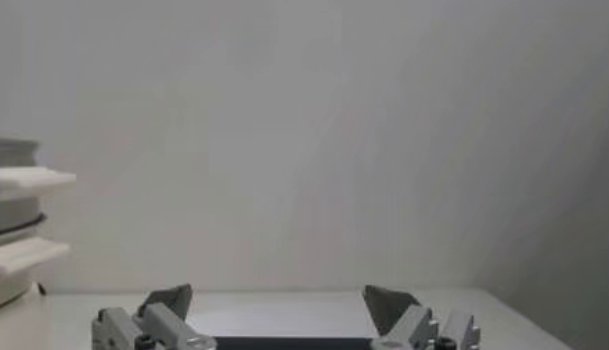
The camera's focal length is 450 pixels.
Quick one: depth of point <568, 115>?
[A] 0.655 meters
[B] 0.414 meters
A
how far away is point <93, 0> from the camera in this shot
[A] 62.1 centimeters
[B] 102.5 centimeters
A
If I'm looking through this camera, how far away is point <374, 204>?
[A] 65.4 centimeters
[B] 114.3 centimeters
A
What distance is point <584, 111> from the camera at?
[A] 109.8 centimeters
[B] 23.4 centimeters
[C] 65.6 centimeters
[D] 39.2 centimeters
C
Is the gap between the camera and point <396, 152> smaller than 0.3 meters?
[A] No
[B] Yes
A
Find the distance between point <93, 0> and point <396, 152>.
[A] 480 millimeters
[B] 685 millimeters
A
